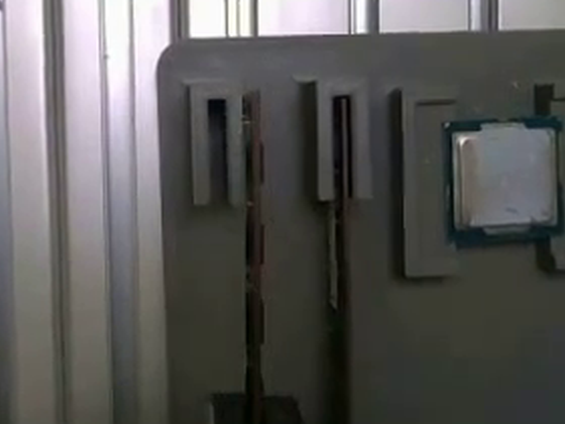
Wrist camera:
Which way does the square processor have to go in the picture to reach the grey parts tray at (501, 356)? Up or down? down
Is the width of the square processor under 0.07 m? yes
